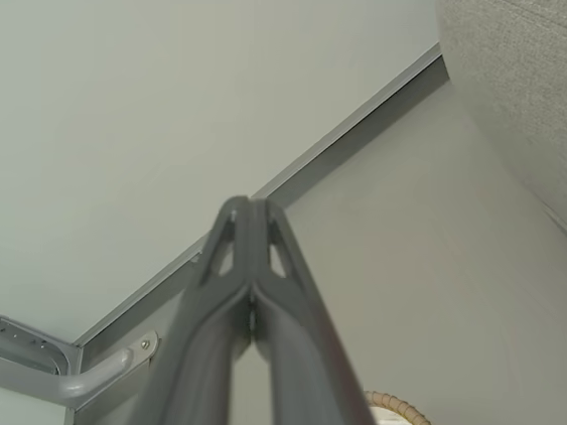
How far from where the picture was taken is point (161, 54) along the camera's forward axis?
0.61 meters

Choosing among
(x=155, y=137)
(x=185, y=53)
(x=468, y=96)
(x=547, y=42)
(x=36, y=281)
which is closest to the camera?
(x=547, y=42)

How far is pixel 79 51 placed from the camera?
0.58 metres

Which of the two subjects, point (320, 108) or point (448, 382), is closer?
point (448, 382)

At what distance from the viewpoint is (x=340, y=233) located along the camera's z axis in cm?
74.3

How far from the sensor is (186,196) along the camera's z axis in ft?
2.52

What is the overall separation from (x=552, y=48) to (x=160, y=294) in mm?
832

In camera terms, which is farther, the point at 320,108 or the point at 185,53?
the point at 320,108

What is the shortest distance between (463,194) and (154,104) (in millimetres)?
418

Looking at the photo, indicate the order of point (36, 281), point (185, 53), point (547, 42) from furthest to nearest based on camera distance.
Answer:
point (36, 281) > point (185, 53) > point (547, 42)

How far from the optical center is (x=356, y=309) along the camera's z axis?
65.8cm

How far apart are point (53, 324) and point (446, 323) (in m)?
0.68

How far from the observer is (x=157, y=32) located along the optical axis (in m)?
0.59

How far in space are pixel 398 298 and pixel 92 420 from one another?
2.011 feet

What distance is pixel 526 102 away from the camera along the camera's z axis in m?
0.29

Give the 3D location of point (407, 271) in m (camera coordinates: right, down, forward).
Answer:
(0.152, 0.072, 0.638)

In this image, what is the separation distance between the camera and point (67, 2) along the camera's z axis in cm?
54.2

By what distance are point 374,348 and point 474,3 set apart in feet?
1.38

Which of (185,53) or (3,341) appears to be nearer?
(185,53)

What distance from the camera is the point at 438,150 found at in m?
0.70

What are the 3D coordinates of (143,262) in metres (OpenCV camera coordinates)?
(-0.239, 0.086, 0.834)

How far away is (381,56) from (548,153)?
0.42 m

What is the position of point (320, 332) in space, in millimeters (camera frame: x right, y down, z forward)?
(5, 18, 75)
